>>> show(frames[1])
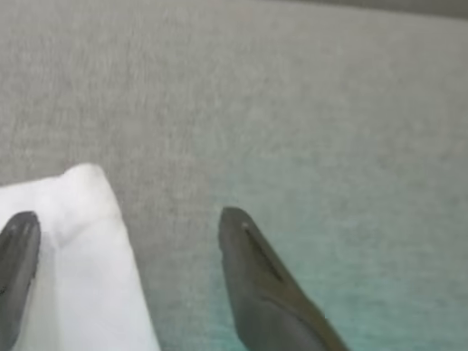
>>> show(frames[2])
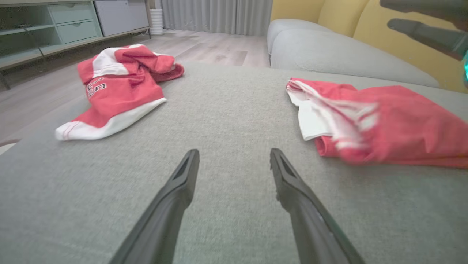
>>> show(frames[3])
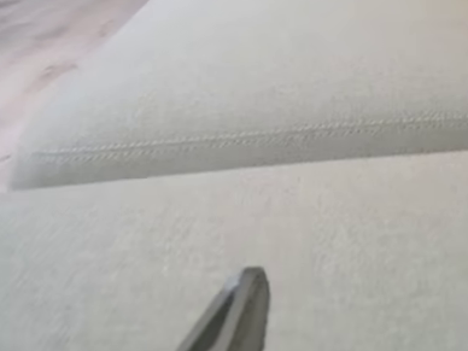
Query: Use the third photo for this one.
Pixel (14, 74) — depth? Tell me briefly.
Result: Approximately 207.9 centimeters.
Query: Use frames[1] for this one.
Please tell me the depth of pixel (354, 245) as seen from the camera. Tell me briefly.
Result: Maybe 12.1 centimeters.
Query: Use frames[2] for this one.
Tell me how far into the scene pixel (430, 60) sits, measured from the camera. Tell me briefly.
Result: About 69.0 centimeters.
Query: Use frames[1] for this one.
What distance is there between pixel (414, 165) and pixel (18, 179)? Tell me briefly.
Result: Roughly 11.2 centimeters in a straight line.
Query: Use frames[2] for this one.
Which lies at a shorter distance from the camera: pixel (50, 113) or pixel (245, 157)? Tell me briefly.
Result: Pretty sure it's pixel (245, 157).
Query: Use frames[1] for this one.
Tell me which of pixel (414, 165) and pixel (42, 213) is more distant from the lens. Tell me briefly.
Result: Pixel (414, 165) is the more distant one.
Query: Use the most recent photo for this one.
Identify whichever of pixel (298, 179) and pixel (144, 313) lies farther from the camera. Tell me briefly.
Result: Pixel (298, 179), by depth.
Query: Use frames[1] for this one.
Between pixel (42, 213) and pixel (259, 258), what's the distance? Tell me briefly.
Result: Estimated: 5.6 centimeters.
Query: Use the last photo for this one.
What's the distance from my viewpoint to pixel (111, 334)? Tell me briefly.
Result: About 25.1 centimeters.
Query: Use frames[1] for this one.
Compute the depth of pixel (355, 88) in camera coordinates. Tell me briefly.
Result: Its depth is about 15.9 centimeters.
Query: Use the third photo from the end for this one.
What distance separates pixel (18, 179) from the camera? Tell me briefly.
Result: About 11.3 centimeters.
